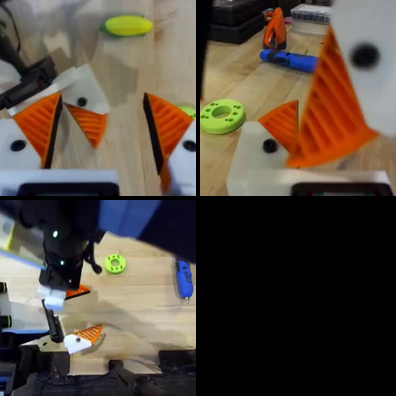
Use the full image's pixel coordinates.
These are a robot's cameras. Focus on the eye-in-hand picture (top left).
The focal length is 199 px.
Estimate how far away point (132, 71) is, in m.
0.390
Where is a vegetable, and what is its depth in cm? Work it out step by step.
Pixel: (127, 24)
Endpoints: (100, 26), (152, 26)
Size in pixels = 152 - 100 = 52 px
True size: about 8.9 cm
Depth = focal length * true size / size in pixels = 199 * 8.9 / 52 = 34.1 cm
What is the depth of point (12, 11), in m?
0.333
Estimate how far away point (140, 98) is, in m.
0.412
